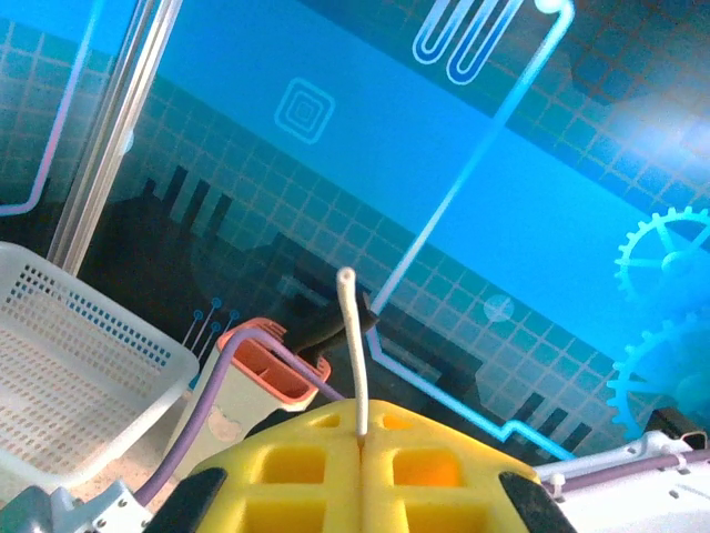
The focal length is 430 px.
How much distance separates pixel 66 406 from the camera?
0.560 m

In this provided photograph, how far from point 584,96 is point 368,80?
28.4 centimetres

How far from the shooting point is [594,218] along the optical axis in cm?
58.7

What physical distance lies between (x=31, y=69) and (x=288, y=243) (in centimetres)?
39.3

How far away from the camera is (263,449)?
69mm

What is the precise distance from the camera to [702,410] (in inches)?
24.49

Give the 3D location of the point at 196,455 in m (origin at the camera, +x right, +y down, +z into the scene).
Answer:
(-0.200, 0.241, 0.544)

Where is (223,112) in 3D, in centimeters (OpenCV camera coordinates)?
(-20.0, -23.2, 65.3)

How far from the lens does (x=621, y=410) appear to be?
64.4 cm

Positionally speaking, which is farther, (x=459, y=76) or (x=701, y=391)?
(x=701, y=391)

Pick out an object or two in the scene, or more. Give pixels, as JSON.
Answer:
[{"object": "whitish cable", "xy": [352, 333]}]

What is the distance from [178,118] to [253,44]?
0.164 meters

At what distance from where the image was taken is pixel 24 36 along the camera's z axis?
0.500m

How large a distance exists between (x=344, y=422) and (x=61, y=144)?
728mm

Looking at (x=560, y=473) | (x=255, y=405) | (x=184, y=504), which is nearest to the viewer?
(x=184, y=504)

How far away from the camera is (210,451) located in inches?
21.09

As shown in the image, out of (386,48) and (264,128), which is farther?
(264,128)

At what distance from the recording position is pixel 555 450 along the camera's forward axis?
0.679 metres
